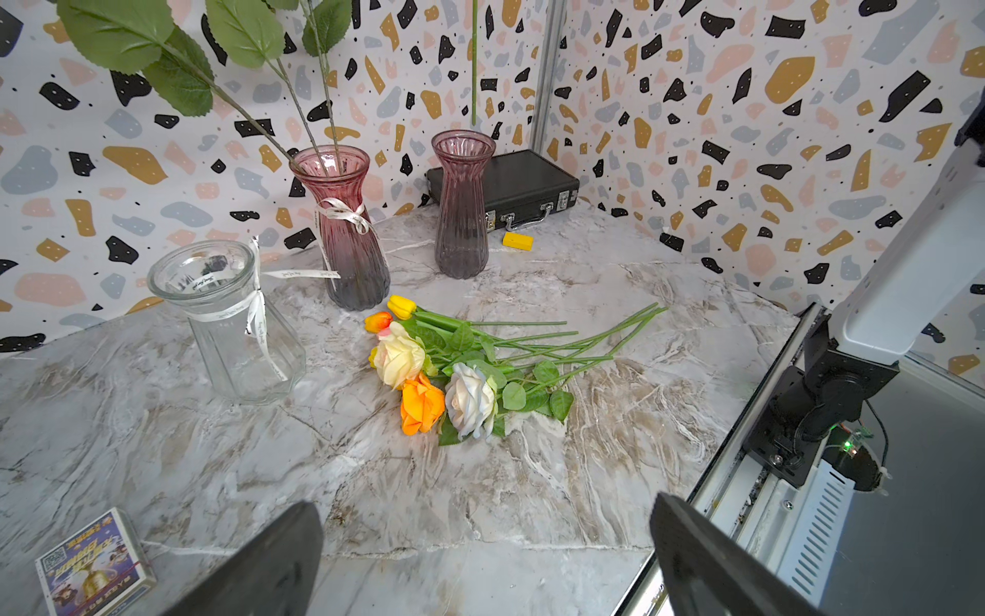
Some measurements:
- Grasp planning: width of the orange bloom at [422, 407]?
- 2.0 inches
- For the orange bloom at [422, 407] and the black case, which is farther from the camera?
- the black case
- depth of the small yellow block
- 27.7 inches
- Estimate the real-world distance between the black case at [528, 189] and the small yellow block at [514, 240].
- 4.8 inches
